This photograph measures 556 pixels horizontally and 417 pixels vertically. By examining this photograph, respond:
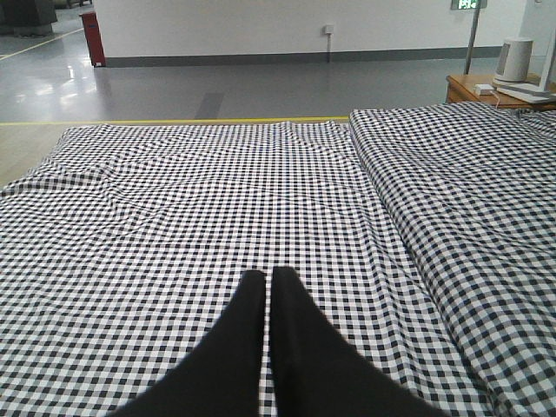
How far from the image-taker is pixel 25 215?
1037 mm

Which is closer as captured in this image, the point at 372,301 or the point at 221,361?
the point at 221,361

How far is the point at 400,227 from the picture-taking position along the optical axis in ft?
2.916

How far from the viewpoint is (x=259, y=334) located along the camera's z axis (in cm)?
8.6

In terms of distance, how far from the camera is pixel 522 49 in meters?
1.791

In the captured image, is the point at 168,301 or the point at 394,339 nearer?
the point at 394,339

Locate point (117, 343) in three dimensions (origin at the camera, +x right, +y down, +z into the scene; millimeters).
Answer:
(-231, 236, 675)

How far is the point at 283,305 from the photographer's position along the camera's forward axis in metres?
0.095

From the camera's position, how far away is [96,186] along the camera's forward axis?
114.0 cm

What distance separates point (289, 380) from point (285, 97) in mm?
3531

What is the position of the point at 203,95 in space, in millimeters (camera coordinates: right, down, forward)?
(-534, -813, 3650)

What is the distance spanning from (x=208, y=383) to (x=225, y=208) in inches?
37.94

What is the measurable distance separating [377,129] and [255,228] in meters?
0.559

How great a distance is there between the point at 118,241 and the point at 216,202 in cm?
24.4

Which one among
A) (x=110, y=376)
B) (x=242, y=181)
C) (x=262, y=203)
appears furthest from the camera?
(x=242, y=181)

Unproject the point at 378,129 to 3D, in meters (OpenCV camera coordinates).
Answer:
(0.332, -0.184, 1.291)

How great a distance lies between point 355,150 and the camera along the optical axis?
1.298m

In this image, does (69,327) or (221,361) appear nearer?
(221,361)

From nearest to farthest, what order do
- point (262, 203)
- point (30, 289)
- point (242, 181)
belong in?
point (30, 289) → point (262, 203) → point (242, 181)

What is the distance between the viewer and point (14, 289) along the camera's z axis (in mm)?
799

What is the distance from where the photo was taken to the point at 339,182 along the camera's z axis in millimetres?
1129

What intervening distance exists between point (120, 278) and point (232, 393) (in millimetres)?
805

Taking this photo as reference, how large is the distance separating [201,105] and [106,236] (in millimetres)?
2585
